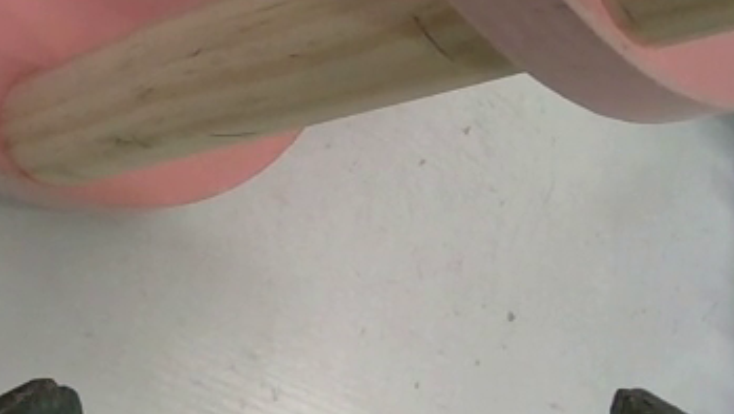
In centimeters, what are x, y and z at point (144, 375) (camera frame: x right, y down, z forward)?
(-6.9, 5.3, 28.0)

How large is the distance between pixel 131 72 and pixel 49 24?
71mm

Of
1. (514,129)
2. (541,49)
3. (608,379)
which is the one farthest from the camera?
(608,379)

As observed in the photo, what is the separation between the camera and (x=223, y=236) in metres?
0.31

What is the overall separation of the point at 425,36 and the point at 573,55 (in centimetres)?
2.4

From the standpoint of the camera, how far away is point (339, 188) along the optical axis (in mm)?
347

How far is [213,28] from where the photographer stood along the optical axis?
16.6cm

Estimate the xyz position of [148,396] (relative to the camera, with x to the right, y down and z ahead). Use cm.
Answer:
(-6.8, 5.9, 28.0)

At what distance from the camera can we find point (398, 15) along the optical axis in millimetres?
136

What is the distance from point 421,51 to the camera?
137 mm

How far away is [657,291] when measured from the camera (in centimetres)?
50.9

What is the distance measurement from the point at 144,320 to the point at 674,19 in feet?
0.68

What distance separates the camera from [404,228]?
369 mm

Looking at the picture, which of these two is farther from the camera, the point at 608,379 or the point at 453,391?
the point at 608,379

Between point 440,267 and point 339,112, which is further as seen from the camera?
point 440,267

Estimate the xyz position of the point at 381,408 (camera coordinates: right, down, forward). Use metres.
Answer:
(0.006, 0.079, 0.349)

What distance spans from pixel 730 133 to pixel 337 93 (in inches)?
19.80

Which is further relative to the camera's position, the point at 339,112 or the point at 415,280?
the point at 415,280

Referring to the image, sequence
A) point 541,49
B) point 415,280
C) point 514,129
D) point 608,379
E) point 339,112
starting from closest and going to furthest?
point 541,49 → point 339,112 → point 415,280 → point 514,129 → point 608,379

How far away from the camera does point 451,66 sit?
13.7 centimetres

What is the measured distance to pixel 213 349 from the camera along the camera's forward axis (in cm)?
29.9

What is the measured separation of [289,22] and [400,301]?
0.22 meters
